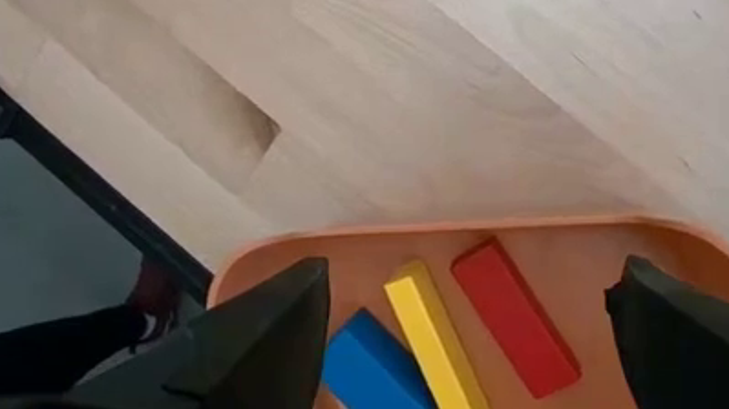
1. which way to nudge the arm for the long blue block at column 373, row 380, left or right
Left
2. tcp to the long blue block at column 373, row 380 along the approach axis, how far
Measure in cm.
13.1 centimetres
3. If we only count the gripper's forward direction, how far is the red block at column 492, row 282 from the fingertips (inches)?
5.7 inches
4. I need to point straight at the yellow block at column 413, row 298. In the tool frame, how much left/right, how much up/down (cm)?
1.4 centimetres left / 9.3 centimetres down
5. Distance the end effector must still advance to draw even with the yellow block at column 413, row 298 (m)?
0.139 metres
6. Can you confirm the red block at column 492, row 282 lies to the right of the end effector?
Yes
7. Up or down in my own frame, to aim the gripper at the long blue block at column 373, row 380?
Down
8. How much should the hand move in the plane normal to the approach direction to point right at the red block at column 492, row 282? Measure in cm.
2.3 centimetres right / 8.7 centimetres down
